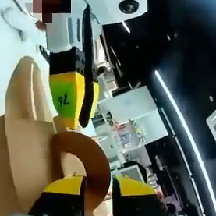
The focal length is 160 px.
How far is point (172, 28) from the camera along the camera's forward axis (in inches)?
108.58

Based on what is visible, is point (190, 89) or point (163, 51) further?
point (163, 51)

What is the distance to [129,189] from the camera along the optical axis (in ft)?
0.294

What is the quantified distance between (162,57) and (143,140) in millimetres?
2065

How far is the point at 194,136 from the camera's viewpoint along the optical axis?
132.96 inches

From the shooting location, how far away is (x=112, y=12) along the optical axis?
6.33 inches

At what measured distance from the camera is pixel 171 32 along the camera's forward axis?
2835mm

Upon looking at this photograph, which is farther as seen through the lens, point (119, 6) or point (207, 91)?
point (207, 91)

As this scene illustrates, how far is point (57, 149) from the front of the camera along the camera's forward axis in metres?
0.132

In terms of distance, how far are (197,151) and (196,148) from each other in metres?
0.078

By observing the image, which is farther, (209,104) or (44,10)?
(209,104)

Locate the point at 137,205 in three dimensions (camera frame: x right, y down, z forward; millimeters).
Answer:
(15, 50, 72)

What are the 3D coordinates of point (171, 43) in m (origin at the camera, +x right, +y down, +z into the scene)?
(1.322, -1.319, 3.044)

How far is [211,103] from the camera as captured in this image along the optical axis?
2.465 metres

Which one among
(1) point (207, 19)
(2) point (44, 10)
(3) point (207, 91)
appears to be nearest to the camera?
(2) point (44, 10)

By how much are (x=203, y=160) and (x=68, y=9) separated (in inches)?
158.87

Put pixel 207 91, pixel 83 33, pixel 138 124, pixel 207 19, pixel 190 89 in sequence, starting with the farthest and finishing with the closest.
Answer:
pixel 138 124, pixel 190 89, pixel 207 91, pixel 207 19, pixel 83 33

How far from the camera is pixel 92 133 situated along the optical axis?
0.979 metres

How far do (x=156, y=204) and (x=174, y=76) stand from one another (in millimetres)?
3783

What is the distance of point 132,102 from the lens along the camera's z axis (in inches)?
199.42

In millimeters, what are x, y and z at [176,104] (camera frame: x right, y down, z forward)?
(1671, -62, 3771)

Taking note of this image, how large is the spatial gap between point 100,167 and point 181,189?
6022 mm
